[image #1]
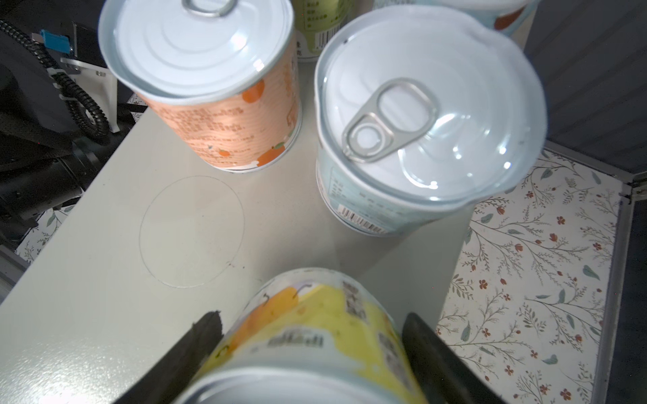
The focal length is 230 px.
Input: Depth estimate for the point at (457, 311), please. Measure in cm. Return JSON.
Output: {"estimate_cm": 42.9}
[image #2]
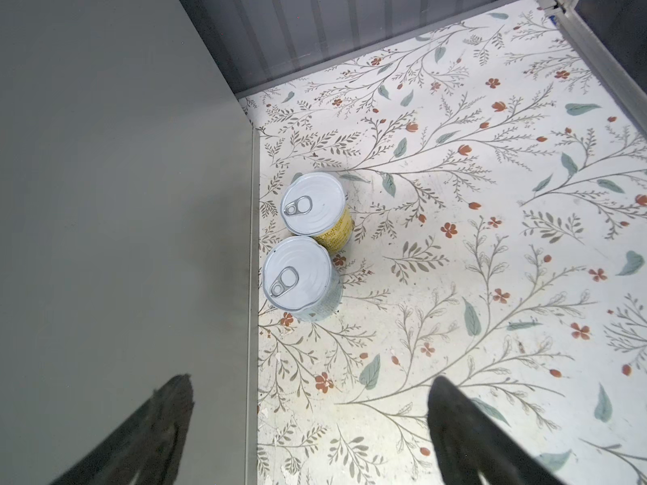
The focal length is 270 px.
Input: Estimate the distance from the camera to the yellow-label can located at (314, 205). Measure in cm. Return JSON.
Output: {"estimate_cm": 30.0}
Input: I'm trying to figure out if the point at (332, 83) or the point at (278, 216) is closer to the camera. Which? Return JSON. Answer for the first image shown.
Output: {"estimate": "point at (332, 83)"}
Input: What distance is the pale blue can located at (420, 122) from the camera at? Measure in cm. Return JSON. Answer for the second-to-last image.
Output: {"estimate_cm": 7.4}
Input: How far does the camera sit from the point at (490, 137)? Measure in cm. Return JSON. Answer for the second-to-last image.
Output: {"estimate_cm": 7.1}
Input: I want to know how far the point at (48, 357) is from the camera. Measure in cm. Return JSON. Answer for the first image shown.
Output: {"estimate_cm": 11.5}
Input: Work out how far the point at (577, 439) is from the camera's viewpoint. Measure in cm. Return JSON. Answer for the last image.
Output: {"estimate_cm": 23.1}
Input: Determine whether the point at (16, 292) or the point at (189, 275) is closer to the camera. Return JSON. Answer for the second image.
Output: {"estimate": "point at (16, 292)"}
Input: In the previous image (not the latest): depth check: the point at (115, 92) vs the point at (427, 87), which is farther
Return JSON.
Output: {"estimate": "point at (115, 92)"}
